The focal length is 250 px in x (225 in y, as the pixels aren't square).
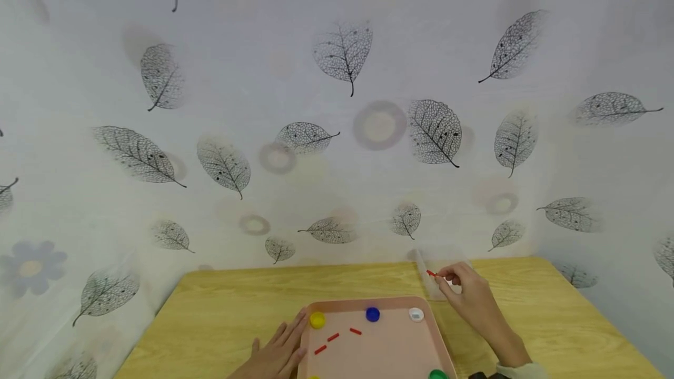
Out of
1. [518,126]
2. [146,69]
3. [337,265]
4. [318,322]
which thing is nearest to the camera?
[146,69]

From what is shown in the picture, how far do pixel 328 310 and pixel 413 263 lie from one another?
0.28 meters

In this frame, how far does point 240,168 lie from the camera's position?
1.656 ft

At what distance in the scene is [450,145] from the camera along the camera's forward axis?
1.609 ft

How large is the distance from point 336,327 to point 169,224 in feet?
1.56

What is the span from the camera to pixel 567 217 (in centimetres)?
60.8

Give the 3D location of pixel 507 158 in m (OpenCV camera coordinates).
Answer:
(0.349, -0.072, 0.512)

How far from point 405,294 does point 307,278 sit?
25.3 centimetres

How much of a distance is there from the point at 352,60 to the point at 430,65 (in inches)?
5.09

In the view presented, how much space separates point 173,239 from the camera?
24.91 inches

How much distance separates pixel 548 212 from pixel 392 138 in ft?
1.54

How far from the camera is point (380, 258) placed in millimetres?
679

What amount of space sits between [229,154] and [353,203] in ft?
0.92

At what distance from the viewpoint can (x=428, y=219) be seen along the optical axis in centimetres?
60.6

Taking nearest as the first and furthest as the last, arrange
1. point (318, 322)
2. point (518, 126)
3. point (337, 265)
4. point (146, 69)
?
point (146, 69) < point (518, 126) < point (318, 322) < point (337, 265)

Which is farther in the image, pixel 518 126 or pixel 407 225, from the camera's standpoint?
pixel 407 225

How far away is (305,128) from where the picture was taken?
0.46 m

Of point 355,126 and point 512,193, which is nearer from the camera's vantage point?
point 355,126

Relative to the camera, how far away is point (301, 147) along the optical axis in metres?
0.48

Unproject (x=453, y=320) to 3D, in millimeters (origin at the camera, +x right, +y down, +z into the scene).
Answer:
(247, 309, 530)

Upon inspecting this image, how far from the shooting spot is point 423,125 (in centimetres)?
46.8

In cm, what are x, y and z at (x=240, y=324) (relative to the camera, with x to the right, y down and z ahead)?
(-22.0, 33.8, 56.1)

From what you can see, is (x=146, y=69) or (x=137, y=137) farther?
(x=137, y=137)
